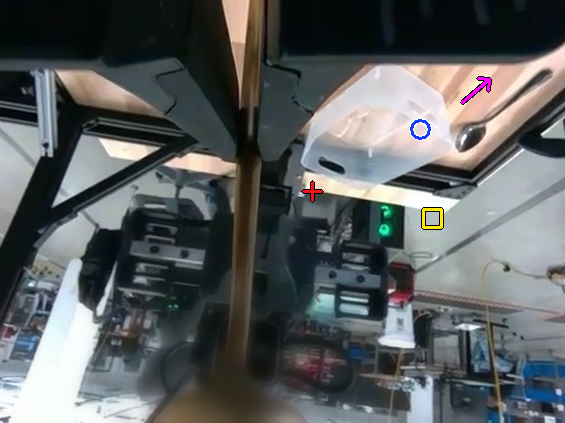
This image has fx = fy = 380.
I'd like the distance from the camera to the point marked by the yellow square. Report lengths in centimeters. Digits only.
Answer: 297.0
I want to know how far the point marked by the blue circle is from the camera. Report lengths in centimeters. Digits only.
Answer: 60.3
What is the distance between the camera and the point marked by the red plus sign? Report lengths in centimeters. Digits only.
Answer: 253.1
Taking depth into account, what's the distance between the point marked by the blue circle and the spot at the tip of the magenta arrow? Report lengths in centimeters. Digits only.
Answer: 12.9
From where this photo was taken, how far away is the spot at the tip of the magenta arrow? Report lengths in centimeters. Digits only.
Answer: 49.4
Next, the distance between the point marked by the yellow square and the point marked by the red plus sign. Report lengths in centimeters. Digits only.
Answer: 108.5
